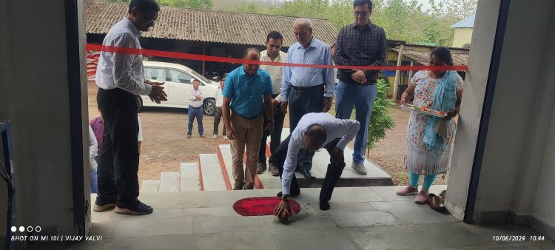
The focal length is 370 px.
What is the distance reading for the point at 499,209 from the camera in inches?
133

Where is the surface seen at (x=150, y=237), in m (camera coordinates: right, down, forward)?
(-0.93, 0.82, 2.75)

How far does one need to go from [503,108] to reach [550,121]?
41 centimetres

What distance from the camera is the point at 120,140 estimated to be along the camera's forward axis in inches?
113

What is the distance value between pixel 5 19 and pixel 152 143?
6.55 meters

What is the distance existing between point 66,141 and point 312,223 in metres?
1.97

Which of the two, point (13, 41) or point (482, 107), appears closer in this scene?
point (13, 41)

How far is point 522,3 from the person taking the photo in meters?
3.03

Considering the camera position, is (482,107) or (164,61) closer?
(482,107)

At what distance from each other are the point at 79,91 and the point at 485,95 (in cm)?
310

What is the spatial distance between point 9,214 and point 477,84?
3.51 m

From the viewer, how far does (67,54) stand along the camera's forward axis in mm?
2379

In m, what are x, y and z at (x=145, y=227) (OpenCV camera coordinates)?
(-1.02, 0.79, 2.90)

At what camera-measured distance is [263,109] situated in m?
4.07

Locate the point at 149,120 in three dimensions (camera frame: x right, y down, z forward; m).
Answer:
(-3.69, -0.12, 10.83)

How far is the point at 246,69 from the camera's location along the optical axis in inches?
154

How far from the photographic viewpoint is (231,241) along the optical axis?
2.77m

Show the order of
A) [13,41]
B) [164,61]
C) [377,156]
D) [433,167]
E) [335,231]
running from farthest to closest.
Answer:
[164,61] → [377,156] → [433,167] → [335,231] → [13,41]

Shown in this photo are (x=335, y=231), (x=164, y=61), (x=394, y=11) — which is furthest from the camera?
(x=394, y=11)

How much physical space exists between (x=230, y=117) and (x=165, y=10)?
13968mm

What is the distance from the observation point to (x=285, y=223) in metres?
3.11

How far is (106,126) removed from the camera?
9.58 feet

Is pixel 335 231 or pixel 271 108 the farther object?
pixel 271 108
